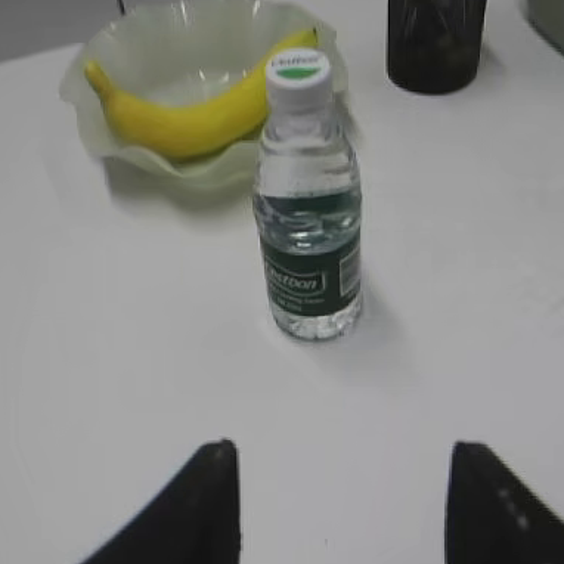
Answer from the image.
fingertips to the bottle at 306,197, forward component along the tool axis only?
Answer: 25.6 centimetres
Is the tool tip left of the bottle at 306,197?
Answer: No
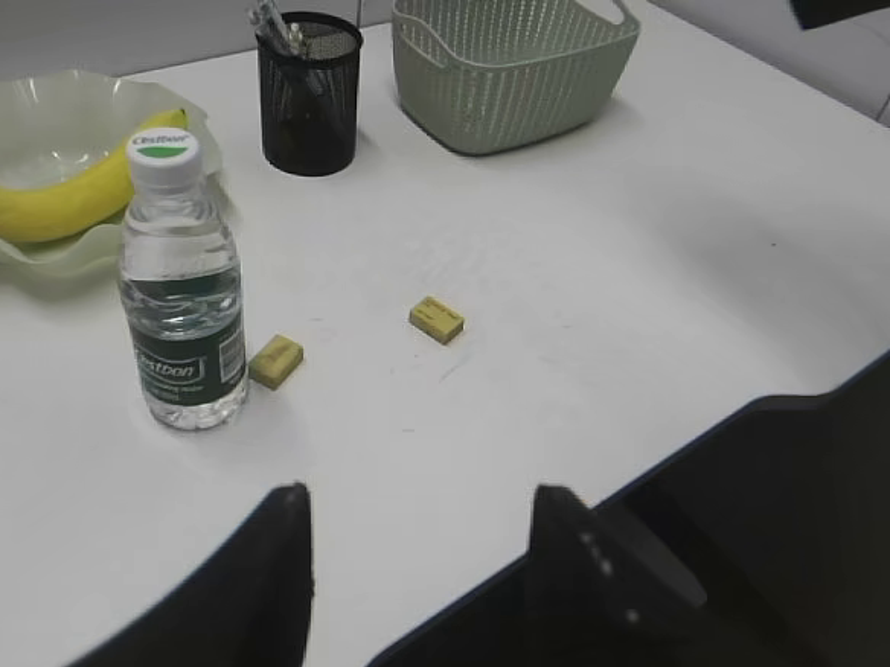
fingertips to the yellow eraser at 430,315, forward component along the tool axis only?
Answer: 36.8 centimetres
Is the tool tip left of the bottle?
Answer: No
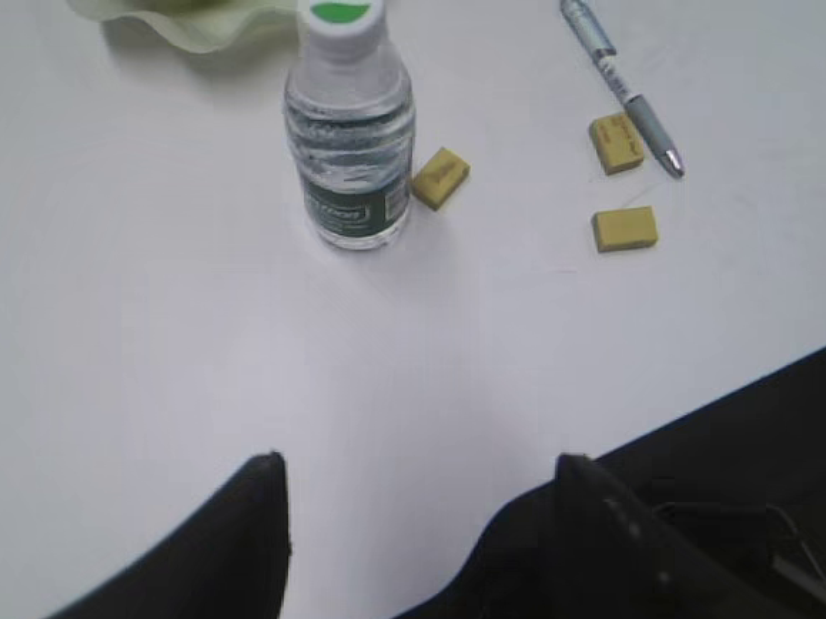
fingertips to the yellow eraser at 447,170, forward component along the tool axis only?
Answer: 30.3 centimetres
Is the tool tip left of the yellow eraser at 447,170?
Answer: Yes
